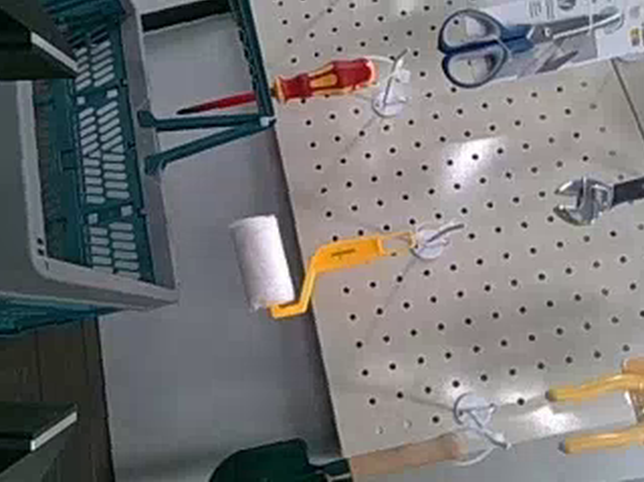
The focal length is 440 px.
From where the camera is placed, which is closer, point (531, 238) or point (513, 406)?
point (513, 406)

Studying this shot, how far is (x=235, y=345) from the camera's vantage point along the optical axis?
1.633 ft

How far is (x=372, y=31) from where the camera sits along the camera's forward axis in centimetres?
54.3

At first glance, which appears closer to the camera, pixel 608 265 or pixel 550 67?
pixel 550 67

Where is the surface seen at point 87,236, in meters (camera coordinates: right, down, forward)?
(-0.206, -0.004, 0.369)

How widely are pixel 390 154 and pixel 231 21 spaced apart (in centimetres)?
29.8

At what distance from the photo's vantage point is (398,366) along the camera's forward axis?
0.454 meters

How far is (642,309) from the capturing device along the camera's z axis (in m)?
0.465

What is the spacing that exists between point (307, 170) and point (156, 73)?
263mm

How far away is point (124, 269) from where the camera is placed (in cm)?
36.5

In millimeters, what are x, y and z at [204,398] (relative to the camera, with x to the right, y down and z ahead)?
(-134, 180, 487)

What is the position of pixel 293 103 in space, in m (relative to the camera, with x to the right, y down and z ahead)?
(-0.035, -0.165, 0.524)

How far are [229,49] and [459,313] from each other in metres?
0.443

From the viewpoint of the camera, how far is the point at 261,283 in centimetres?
36.8

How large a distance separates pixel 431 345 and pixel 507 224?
15.6 cm

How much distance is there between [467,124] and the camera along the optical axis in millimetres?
511

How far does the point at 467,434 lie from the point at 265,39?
0.505 meters

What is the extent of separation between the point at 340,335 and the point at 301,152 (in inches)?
8.41

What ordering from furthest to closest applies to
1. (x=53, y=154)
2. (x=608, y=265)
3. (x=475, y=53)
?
(x=608, y=265) > (x=475, y=53) > (x=53, y=154)

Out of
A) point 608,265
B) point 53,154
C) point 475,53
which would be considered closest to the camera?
point 53,154

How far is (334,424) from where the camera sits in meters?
0.475

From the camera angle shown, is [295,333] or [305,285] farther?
[295,333]

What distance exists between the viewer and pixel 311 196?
49.7 cm
